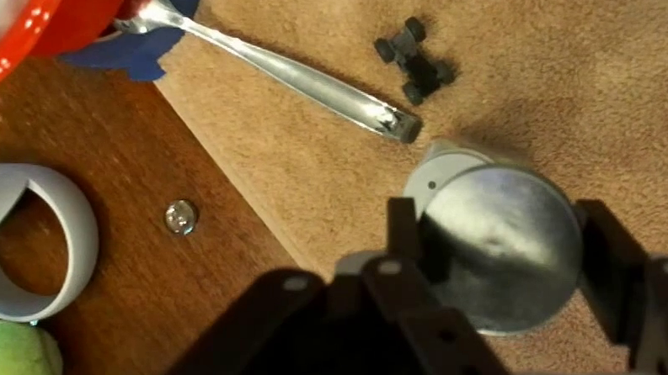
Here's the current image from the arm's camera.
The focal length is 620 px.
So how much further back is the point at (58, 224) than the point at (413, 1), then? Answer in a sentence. The extra depth of the point at (58, 224) over the point at (413, 1) is 3.6 inches.
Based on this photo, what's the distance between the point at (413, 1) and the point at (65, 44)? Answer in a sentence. The straight-line distance between the point at (413, 1) and the point at (65, 44) is 6.9 inches.
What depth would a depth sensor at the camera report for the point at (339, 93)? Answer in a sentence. The point at (339, 93) appears at a camera distance of 12.9 inches.
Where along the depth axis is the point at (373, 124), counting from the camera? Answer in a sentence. The range from the camera to the point at (373, 124) is 12.7 inches.
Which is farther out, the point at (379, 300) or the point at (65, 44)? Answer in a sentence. Between the point at (379, 300) and the point at (65, 44), the one lying at greater depth is the point at (65, 44).
